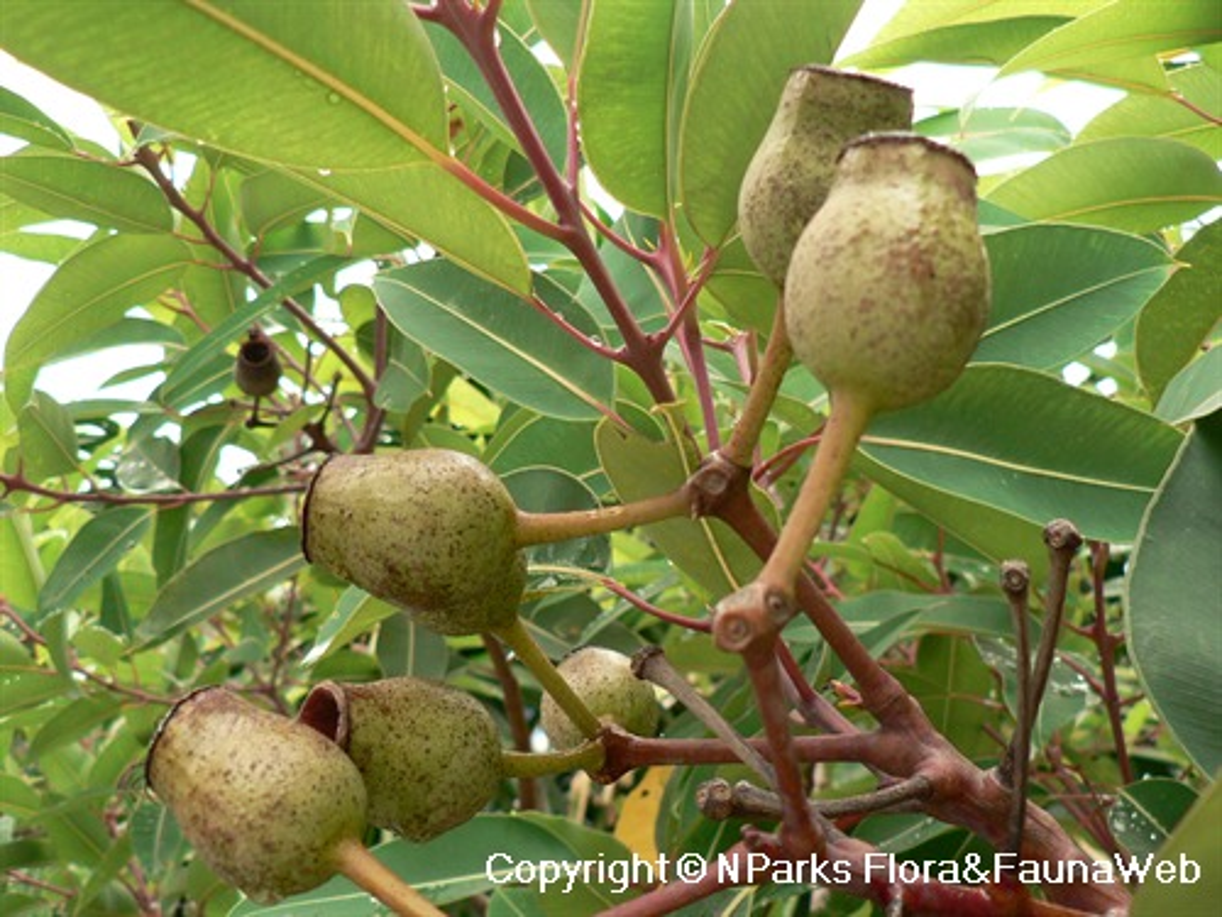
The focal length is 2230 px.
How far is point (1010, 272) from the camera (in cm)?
38.7
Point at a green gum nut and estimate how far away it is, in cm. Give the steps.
Location: (890, 275)
Opposite edges: (868, 409), (915, 135)
Apparent span = sqrt((915 - 868)^2 + (409 - 135)^2) = 278 px
Real span ≈ 3.3 cm
Distance = focal length * real span / apparent span = 2230 * 3.3 / 278 = 26.5 cm
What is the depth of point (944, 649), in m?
0.504
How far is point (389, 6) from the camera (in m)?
0.314
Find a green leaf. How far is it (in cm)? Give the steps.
Location: (1020, 460)
Opposite edges: (859, 453), (1164, 468)
Apparent span = sqrt((1164 - 859)^2 + (468 - 453)^2) = 305 px
Real span ≈ 5.1 cm
Distance = focal length * real span / apparent span = 2230 * 5.1 / 305 = 37.3 cm
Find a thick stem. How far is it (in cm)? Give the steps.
Location: (817, 492)
Opposite edges: (773, 588), (856, 402)
Apparent span = sqrt((856 - 773)^2 + (588 - 402)^2) = 204 px
Real span ≈ 2.4 cm
Distance = focal length * real span / apparent span = 2230 * 2.4 / 204 = 26.2 cm
